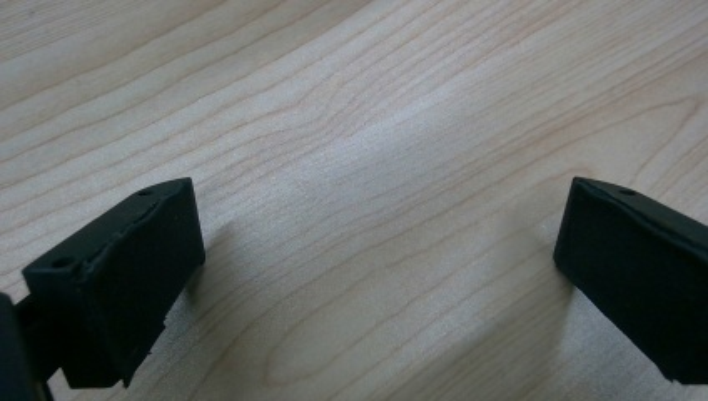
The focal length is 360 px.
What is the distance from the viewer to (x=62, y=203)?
0.347ft

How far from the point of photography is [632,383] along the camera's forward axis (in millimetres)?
88

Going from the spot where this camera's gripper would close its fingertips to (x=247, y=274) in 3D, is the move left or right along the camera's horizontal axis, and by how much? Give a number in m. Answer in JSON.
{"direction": "left", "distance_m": 0.039}

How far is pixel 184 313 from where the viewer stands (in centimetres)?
9.5

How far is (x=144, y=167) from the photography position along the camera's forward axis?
11.0cm

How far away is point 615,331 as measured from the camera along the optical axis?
0.093m

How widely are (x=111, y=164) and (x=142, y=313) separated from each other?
0.213 feet

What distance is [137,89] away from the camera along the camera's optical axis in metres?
0.120

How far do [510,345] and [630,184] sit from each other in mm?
63

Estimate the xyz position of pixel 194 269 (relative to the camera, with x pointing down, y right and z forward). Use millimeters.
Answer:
(18, -41, 92)

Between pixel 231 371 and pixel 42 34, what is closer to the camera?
pixel 231 371

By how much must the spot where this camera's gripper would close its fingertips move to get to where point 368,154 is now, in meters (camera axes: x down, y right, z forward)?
(-0.016, -0.006, 0.000)

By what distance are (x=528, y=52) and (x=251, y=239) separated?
113 mm

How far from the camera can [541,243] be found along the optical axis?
0.102m

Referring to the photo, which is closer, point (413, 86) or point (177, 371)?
point (177, 371)

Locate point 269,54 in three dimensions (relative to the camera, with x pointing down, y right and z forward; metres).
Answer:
(-0.051, -0.029, 0.125)

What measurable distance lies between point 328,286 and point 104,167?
7.8 centimetres

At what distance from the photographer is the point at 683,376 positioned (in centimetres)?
5.8

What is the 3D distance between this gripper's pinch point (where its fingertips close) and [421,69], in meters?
0.050

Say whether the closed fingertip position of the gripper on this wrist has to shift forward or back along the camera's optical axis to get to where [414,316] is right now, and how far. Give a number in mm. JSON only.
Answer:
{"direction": "back", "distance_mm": 18}

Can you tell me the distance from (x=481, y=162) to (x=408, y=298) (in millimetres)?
47

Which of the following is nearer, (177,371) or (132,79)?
(177,371)

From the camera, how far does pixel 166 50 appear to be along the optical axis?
126mm

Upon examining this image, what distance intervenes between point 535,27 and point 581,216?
8.9 cm

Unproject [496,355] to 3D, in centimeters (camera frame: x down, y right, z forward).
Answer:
(3.9, 3.6, 9.0)
